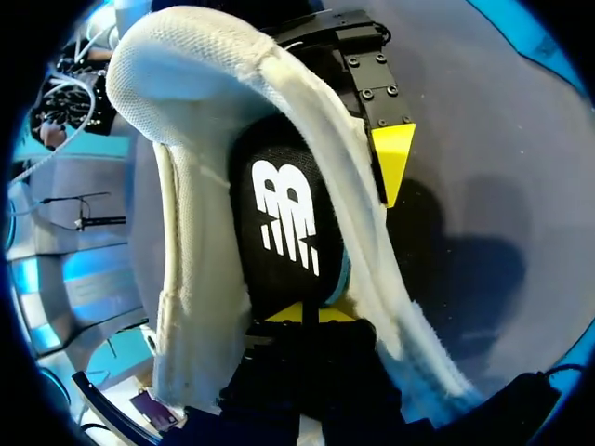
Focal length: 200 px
Tell me if the point at (404, 260) is nearer to the camera than 6 centimetres. Return a boolean.

false

I'd like the distance from the camera to the point at (363, 105). A rough figure will do. Don't use digits.

seven centimetres

From where this photo was taken, how far away is the point at (437, 209)? A rough figure will do. Don't use digits.

ten centimetres

Which object, the point at (390, 151) or the point at (434, 124), has more distance to the camera?

the point at (434, 124)

Determine whether the point at (442, 333) is positioned at a distance of less than 7 centimetres from the camera. Return a boolean.

false

How far back from the lens is the point at (337, 303)? A rough figure will do. Don't use digits.

ten centimetres

